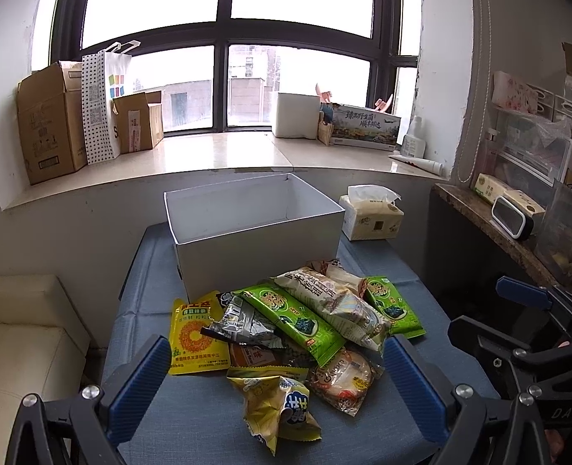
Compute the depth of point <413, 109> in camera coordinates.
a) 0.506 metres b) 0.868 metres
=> b) 0.868 metres
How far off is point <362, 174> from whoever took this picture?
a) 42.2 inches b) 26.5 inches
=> b) 26.5 inches
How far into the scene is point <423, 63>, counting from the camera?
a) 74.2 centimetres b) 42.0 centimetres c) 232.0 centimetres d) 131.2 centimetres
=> a) 74.2 centimetres
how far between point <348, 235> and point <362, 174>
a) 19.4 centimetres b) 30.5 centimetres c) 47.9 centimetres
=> a) 19.4 centimetres
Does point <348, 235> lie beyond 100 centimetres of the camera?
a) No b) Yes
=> a) No
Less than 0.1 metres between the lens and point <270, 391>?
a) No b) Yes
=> a) No
